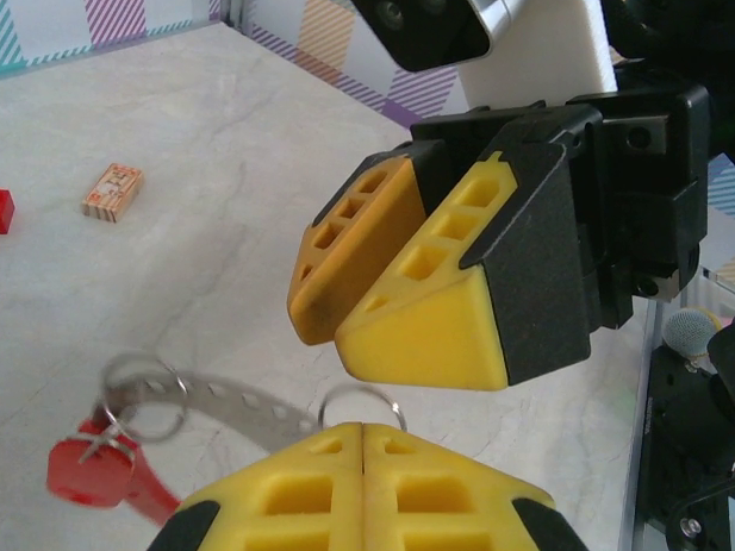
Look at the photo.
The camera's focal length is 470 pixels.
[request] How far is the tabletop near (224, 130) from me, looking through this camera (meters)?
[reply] 0.530m from the camera.
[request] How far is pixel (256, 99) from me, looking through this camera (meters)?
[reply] 0.592m from the camera.
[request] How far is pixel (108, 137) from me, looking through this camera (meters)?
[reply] 0.466m from the camera.
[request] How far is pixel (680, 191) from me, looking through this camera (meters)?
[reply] 0.119m from the camera.
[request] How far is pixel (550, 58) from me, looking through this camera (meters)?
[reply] 0.136m from the camera.
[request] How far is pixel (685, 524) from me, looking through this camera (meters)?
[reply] 0.364m from the camera.
